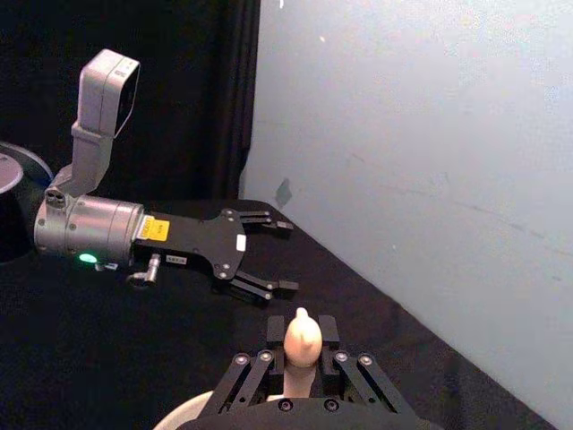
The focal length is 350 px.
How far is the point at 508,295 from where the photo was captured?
397 mm

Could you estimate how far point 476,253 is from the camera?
427mm

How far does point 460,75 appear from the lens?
433 millimetres

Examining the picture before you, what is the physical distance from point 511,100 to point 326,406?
1.353 ft

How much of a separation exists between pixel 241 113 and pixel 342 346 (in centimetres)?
66.7

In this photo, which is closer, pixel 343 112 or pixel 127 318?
pixel 127 318

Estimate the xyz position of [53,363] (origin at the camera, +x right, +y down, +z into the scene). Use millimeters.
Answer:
(-222, 142, 335)

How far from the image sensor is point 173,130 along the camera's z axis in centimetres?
87.9

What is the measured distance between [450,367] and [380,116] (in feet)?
1.192

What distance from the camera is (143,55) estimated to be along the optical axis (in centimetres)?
79.3

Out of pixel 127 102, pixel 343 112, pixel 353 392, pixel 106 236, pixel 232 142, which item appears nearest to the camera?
pixel 353 392

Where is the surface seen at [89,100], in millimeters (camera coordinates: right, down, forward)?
(-118, -69, 212)

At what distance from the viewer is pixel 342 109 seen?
62.5 centimetres

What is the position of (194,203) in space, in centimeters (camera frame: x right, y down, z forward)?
(-20.0, -2.6, 78.9)

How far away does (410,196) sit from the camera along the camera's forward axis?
1.669 ft

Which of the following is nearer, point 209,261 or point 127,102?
point 127,102

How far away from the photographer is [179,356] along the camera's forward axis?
37.2 cm

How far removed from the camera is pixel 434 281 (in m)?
0.479

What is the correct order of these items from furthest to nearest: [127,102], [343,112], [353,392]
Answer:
[343,112]
[127,102]
[353,392]

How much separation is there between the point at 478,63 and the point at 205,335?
0.453 m

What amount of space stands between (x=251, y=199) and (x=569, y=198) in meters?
0.717

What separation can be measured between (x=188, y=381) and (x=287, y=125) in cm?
57.5

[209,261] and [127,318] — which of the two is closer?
[209,261]
